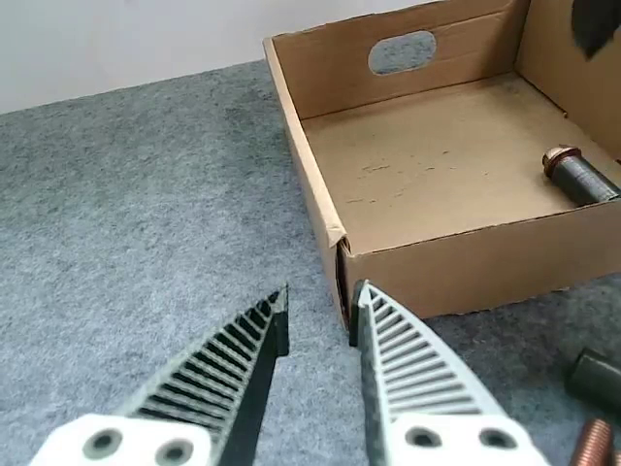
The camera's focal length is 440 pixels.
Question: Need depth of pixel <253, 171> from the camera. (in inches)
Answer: 11.7 in.

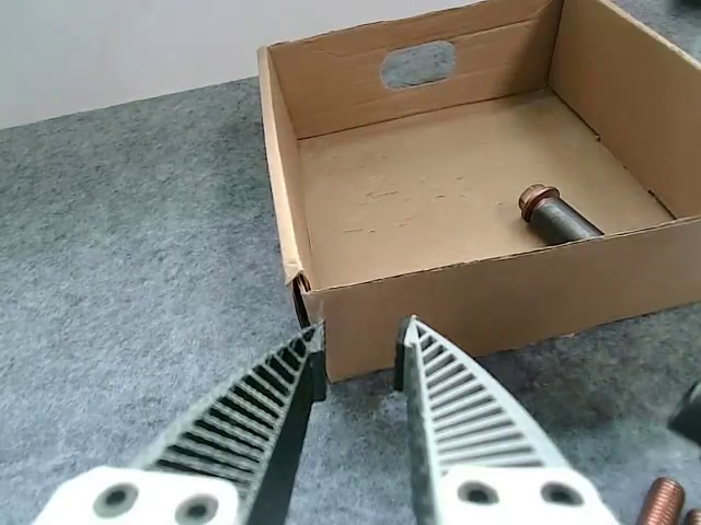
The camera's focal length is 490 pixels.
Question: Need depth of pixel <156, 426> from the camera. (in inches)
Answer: 7.8 in.

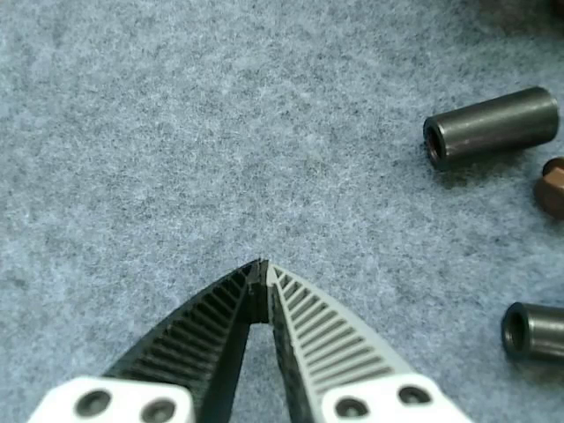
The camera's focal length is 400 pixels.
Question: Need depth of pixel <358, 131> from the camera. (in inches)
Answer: 5.2 in.

